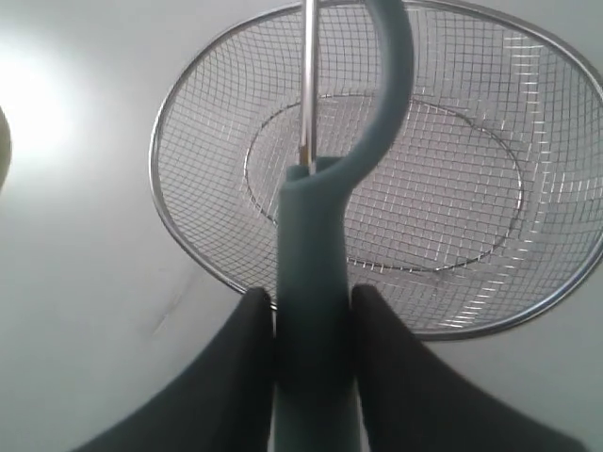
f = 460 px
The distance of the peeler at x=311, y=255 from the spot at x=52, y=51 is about 56.9 cm.
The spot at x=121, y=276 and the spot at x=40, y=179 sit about 17.0 cm from each other.
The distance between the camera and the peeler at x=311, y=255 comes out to 10.5 cm.
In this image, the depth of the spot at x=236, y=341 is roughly 8.8 cm.
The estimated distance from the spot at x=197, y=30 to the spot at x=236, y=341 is 43.1 cm.
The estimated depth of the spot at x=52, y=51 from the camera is 55.2 cm.
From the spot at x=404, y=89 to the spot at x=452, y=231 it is 22.0 cm.
